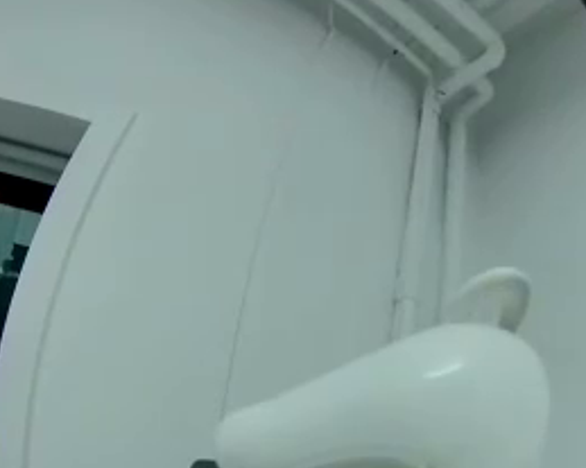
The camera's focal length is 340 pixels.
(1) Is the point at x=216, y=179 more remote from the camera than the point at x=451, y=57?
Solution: No
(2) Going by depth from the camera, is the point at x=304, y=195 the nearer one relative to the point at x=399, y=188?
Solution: Yes
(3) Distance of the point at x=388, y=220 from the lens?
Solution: 1.28 m
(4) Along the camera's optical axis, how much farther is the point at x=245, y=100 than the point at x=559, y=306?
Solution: 0.33 m
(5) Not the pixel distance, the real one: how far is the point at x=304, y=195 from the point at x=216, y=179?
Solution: 0.28 m
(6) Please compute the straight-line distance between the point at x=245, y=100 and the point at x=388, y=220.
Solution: 0.64 m
